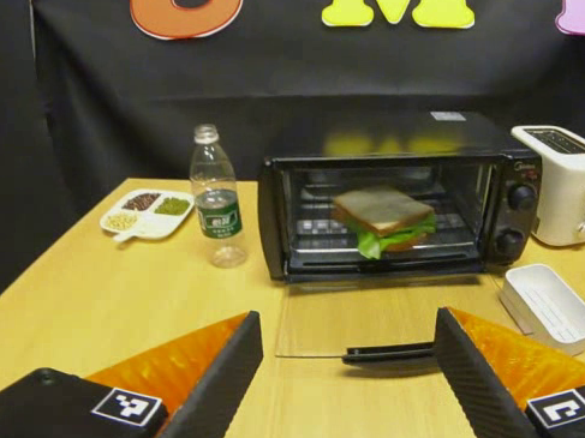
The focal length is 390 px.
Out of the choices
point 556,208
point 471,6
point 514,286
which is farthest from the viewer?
point 471,6

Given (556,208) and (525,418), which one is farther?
(556,208)

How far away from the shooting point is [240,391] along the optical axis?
129mm

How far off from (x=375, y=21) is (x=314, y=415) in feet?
2.535

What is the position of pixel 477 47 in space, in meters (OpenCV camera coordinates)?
(0.385, -0.405, 0.662)

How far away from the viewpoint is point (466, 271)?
0.433 m

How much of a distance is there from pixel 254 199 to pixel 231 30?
15.74 inches

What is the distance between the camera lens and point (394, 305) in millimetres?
436

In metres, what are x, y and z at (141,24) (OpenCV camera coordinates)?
(-0.352, -0.455, 0.690)

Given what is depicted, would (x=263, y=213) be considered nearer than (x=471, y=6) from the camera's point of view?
Yes

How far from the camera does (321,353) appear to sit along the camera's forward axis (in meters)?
0.384

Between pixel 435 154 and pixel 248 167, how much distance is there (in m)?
0.532

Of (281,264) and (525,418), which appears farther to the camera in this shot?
(281,264)

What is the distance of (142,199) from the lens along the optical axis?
69.4 centimetres

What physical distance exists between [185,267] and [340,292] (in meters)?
0.221

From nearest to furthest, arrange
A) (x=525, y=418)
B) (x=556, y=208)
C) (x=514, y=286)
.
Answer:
(x=525, y=418)
(x=514, y=286)
(x=556, y=208)

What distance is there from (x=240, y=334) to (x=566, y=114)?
900mm

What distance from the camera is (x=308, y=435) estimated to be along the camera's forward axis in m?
0.293

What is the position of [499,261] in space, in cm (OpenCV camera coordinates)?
(25.6, 7.0, 43.3)

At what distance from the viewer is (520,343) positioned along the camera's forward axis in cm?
10.9

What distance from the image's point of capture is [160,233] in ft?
1.943

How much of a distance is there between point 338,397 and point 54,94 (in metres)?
0.906

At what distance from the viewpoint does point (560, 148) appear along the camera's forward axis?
0.451 m
